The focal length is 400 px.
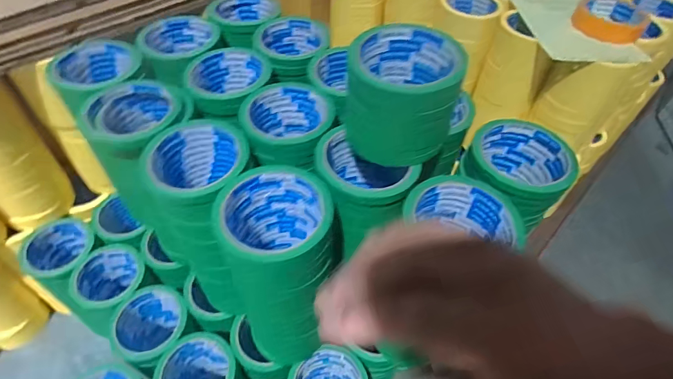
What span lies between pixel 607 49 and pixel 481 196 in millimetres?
344

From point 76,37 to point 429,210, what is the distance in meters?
0.440

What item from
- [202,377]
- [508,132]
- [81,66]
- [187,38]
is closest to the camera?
[508,132]

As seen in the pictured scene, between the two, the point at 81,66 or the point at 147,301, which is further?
the point at 147,301

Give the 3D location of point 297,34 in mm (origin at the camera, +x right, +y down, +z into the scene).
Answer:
(-51, -201, 514)

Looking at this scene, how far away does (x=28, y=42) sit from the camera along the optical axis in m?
0.432

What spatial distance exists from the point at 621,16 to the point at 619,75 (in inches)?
4.33

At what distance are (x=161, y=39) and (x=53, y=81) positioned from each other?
0.443 feet

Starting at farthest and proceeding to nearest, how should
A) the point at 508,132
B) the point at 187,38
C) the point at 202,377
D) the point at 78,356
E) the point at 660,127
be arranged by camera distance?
the point at 660,127, the point at 78,356, the point at 202,377, the point at 187,38, the point at 508,132

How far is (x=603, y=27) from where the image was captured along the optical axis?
1.783 ft

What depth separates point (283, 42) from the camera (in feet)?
1.707

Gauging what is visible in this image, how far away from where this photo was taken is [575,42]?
1.810 feet

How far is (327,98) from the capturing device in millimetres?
401

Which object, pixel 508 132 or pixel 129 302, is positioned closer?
pixel 508 132

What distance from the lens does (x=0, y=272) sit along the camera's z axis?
0.570 m

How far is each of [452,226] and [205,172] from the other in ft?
0.842

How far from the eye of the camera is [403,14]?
68.0 cm

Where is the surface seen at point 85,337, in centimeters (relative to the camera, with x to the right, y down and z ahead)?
(-44.8, 26.4, 70.8)

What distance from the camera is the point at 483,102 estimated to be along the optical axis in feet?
2.251

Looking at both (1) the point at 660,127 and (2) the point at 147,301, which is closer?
(2) the point at 147,301

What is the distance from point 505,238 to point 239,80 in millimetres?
350

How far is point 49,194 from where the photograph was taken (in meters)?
0.569

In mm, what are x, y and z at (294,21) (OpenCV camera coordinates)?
(-54, -214, 505)
